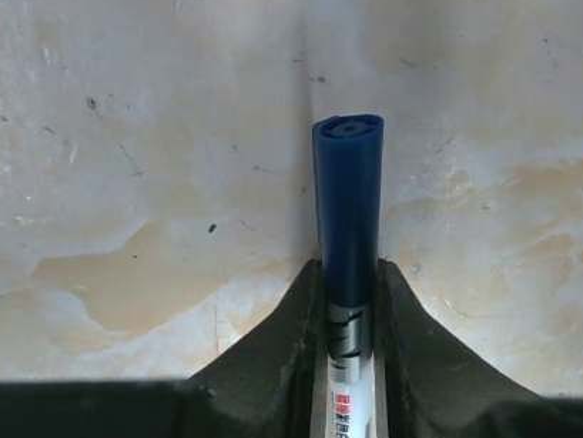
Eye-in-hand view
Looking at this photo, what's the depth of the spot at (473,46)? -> Depth: 125 millimeters.
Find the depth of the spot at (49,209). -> Its depth is about 138 millimeters.
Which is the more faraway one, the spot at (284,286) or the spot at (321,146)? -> The spot at (284,286) is further.
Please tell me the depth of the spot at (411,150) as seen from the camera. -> Roughly 138 millimeters.
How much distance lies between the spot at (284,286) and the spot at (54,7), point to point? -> Straight line: 80 millimeters.
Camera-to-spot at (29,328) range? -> It's about 156 millimeters away.
